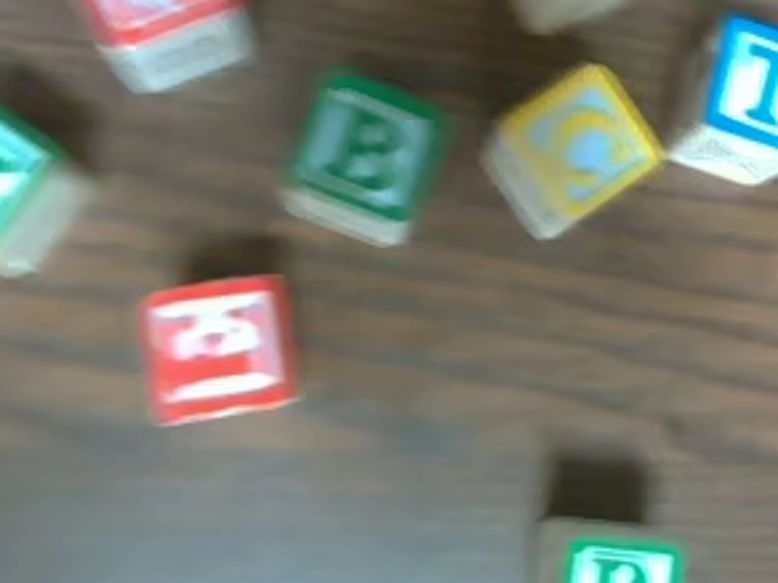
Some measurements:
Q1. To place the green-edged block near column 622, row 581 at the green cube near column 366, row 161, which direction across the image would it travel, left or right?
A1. left

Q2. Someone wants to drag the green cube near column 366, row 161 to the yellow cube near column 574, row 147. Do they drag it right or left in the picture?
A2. right

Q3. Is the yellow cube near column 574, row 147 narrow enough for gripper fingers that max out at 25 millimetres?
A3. no

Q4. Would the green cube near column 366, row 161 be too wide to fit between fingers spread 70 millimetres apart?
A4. no

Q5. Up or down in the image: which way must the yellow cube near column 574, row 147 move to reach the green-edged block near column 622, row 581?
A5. down

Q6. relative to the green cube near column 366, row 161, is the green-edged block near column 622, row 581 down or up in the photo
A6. down

